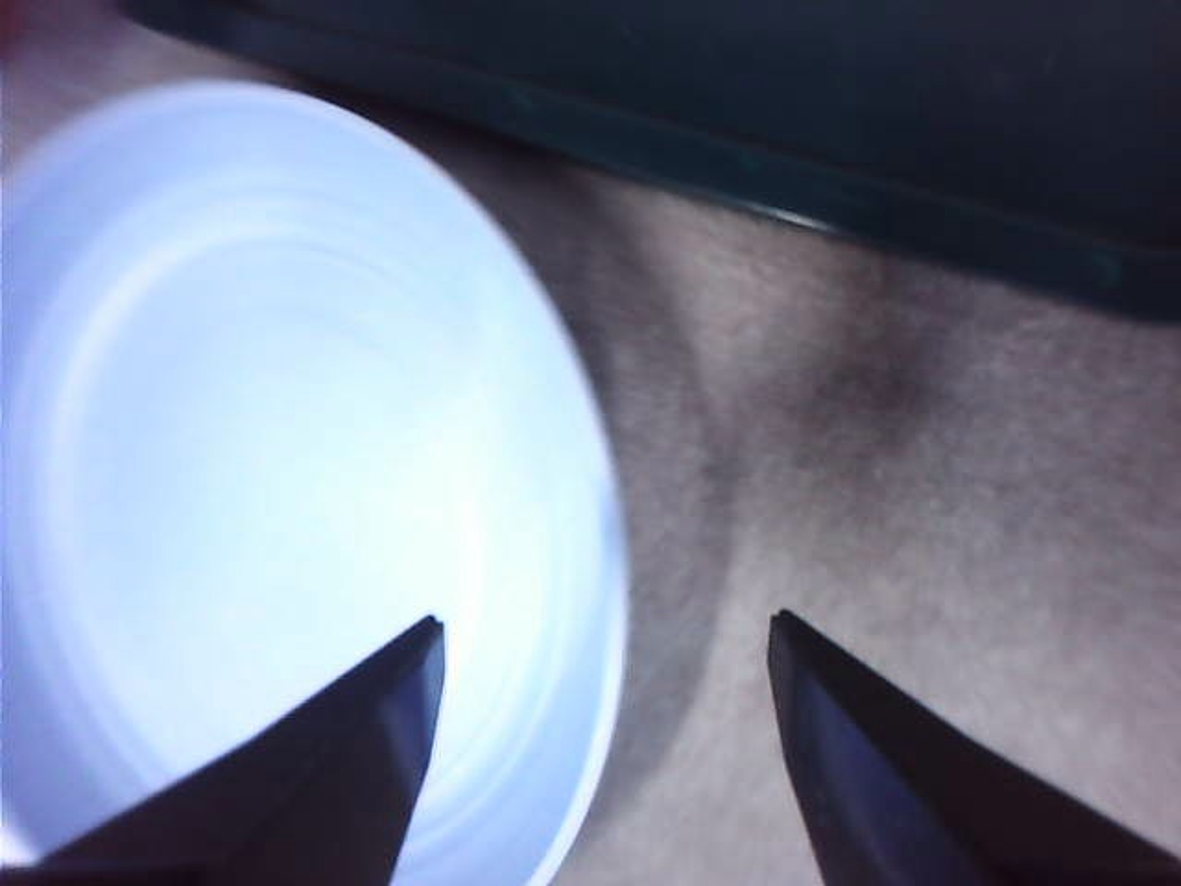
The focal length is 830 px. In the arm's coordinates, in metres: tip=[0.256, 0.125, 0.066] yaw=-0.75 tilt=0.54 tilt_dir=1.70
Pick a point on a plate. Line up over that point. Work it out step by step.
Plate: at (305, 429)
Spot straight below the gripper: (704, 583)
Offset right in the image ~ -0.095 m
Offset up in the image ~ 0.028 m
Image right, in the arm's axes = (cos(yaw), sin(yaw)) = (cos(-0.75), sin(-0.75)) = (0.732, -0.682)
Image up, in the arm's axes = (-sin(yaw), cos(yaw)) = (0.682, 0.732)
Move = offset right * image right + offset up * image up = -0.095 * (0.732, -0.682) + 0.028 * (0.682, 0.732) = (-0.050, 0.085) m
Goal = tip + move = (0.256, 0.125) + (-0.050, 0.085) = (0.206, 0.210) m
Length of the move = sqrt((-0.050)**2 + 0.085**2) = 0.099 m
Lined up before the move (within 0.02 m)? 0.099 >= 0.02, so no
